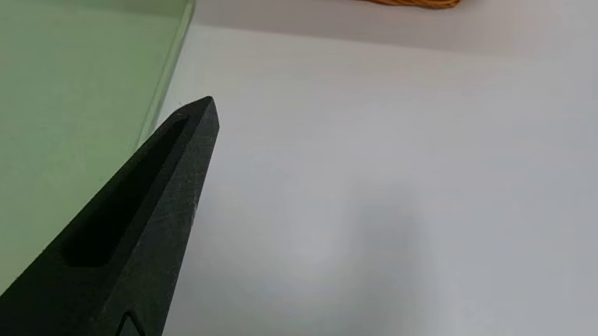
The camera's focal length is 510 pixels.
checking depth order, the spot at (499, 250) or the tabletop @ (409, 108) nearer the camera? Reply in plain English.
Of the spot at (499, 250) and the tabletop @ (409, 108), the one in front from the camera's view is the spot at (499, 250).
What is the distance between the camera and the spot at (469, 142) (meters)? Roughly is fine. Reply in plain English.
The spot at (469, 142) lies at roughly 0.29 m from the camera.
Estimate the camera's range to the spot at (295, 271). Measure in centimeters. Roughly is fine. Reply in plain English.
The spot at (295, 271) appears at a camera distance of 24 cm.
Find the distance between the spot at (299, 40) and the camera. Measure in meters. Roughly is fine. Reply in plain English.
Relative to the camera, the spot at (299, 40) sits at a depth of 0.33 m.
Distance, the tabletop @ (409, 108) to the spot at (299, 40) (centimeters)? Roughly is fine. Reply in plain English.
Straight-line distance, the tabletop @ (409, 108) to the spot at (299, 40): 9 cm.
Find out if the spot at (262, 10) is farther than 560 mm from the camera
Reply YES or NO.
NO
